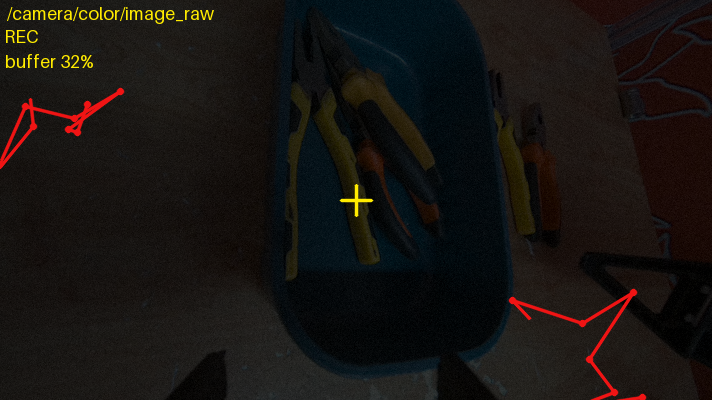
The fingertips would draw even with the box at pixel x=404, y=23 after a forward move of 22.3 cm.
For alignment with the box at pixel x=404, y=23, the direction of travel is right.
